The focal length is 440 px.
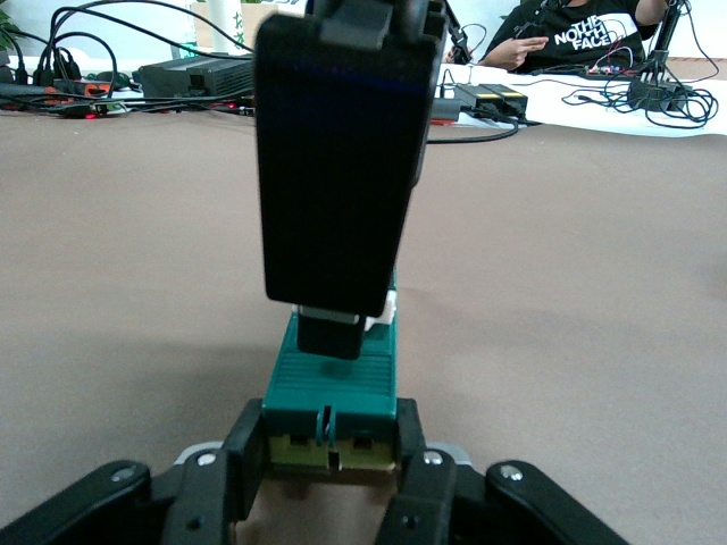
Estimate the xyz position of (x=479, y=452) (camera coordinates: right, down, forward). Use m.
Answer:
(0.041, 0.064, 0.160)

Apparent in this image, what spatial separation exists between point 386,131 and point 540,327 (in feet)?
0.547

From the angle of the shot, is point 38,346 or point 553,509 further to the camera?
point 38,346

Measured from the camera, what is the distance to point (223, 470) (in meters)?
0.111

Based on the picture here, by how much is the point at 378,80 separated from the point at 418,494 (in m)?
0.087

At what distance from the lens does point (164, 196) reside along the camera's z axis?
14.34 inches

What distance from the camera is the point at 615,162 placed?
0.470 m

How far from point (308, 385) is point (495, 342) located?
0.106 m

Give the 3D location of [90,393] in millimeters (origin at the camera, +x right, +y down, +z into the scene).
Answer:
(-115, 48, 181)

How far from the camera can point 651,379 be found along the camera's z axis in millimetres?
193

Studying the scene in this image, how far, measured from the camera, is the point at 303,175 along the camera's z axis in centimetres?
9.8

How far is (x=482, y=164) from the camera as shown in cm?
45.8

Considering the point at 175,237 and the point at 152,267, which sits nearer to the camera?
the point at 152,267

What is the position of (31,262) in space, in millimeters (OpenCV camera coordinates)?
(-208, -9, 270)

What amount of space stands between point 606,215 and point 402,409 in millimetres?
283

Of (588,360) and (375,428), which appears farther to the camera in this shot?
(588,360)

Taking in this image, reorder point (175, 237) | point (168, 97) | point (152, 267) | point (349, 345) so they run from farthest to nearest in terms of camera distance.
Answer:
point (168, 97) > point (175, 237) > point (152, 267) > point (349, 345)

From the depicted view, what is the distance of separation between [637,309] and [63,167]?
19.53 inches

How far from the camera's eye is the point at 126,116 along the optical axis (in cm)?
61.4

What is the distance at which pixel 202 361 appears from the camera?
19.9 centimetres

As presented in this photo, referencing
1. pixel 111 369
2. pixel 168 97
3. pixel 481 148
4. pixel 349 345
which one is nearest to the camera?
pixel 349 345

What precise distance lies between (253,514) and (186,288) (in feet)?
0.477

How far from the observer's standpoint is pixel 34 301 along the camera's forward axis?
9.25 inches
